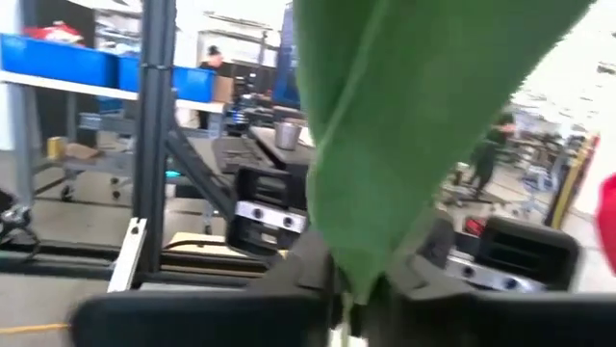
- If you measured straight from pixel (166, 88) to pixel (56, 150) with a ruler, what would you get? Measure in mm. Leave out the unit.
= 2777
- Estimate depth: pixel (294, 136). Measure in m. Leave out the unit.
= 1.008
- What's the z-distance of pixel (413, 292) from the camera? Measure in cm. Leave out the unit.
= 6.4
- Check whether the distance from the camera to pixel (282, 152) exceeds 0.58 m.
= Yes
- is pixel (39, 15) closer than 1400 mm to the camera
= No
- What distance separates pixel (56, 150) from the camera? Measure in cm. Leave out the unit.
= 247.5
